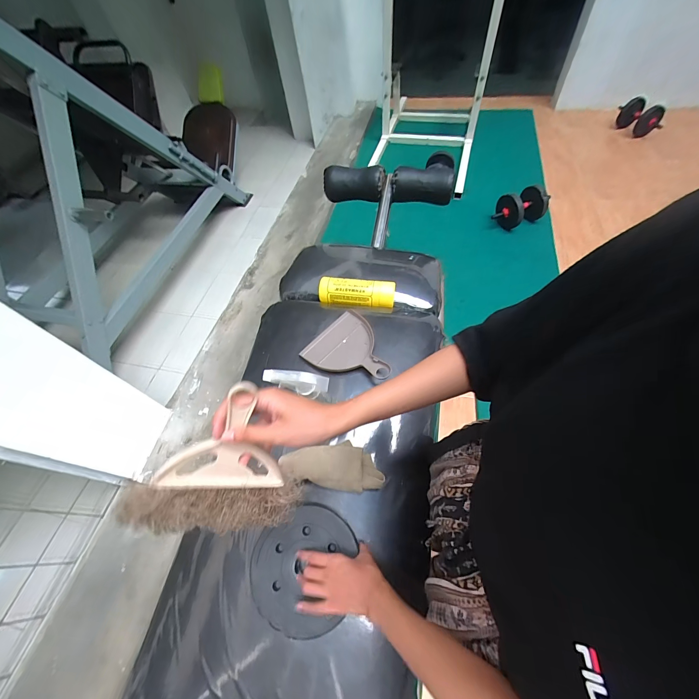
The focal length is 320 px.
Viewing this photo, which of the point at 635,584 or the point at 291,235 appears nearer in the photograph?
the point at 635,584

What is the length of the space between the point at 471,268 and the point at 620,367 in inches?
64.40

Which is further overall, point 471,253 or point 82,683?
point 471,253

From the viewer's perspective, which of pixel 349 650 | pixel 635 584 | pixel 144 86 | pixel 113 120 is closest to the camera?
pixel 635 584

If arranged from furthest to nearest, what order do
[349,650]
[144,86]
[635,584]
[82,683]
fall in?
1. [144,86]
2. [82,683]
3. [349,650]
4. [635,584]

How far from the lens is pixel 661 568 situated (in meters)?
0.264

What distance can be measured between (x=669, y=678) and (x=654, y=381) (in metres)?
0.222

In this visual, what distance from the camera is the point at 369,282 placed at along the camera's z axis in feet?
2.593

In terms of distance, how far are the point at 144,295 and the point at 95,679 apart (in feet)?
6.595

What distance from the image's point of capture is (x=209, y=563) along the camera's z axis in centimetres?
54.5

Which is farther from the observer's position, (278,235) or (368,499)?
(278,235)

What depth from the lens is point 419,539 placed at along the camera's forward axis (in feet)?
1.942

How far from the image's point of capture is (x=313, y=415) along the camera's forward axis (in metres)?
0.326

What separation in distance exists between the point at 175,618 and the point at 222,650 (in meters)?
0.103

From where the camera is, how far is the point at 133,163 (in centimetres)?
214.3

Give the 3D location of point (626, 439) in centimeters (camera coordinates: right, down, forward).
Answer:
(27.3, 8.8, 31.1)

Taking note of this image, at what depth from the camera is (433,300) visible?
2.792 feet

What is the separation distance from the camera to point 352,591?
0.421 metres

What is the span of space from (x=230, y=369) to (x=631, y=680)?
57.61 inches

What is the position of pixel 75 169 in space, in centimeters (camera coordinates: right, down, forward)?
(-120.9, -79.4, 138.9)

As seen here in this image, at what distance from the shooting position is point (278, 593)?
1.591ft

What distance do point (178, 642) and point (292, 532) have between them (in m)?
0.248

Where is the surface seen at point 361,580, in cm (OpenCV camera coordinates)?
(1.6, 31.0, 42.5)
